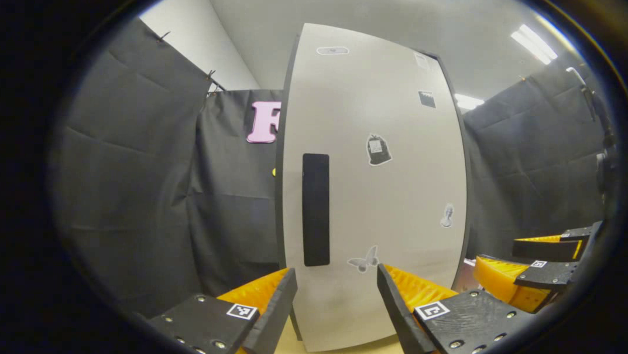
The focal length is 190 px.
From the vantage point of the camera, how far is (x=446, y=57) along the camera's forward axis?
4.660 ft

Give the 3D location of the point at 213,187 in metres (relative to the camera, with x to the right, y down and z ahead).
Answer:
(-0.571, 0.073, 0.956)

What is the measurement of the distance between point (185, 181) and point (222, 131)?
1.412ft

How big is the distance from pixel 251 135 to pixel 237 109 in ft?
0.879

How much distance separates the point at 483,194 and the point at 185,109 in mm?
1930

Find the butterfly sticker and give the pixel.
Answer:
(364,262)

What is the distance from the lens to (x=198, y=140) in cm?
100.8

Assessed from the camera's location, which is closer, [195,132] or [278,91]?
[195,132]

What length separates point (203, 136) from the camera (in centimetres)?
101.9

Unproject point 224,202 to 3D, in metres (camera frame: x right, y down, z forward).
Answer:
(-0.498, 0.161, 0.946)

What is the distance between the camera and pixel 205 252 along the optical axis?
33.81 inches

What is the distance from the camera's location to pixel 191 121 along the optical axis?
96.1 centimetres

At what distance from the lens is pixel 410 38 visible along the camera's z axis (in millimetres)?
1335

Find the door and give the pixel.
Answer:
(392, 191)

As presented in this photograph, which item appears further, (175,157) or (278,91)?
(278,91)

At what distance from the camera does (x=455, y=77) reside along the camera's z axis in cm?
168.4

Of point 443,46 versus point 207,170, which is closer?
point 207,170

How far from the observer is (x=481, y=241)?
0.696 m

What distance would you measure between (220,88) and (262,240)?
1.354 metres
